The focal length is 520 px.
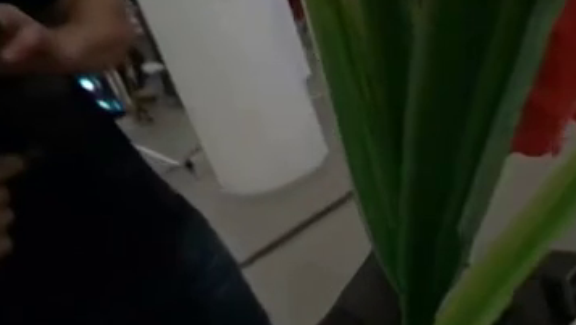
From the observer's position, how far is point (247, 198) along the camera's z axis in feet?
10.11

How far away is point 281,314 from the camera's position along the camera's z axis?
2.00m

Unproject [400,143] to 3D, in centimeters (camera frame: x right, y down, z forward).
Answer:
(1.6, -0.3, 7.2)

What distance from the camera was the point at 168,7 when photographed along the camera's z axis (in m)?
2.54

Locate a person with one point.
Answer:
[36, 46]

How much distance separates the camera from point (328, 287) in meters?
2.06

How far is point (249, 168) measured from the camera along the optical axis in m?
2.96

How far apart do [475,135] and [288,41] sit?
2782 millimetres

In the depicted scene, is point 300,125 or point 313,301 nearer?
point 313,301

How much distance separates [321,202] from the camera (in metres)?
2.73

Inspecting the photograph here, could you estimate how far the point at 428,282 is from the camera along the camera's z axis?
0.07 m

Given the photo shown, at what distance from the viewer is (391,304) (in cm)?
7.4

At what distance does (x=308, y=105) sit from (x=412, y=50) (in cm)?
298.9

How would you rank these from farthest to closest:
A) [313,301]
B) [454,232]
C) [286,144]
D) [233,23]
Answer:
[286,144]
[233,23]
[313,301]
[454,232]

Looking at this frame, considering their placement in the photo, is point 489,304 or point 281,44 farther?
point 281,44

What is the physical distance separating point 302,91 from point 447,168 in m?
2.90

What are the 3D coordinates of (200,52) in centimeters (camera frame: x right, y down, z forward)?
(-41.0, -52.9, 263.1)
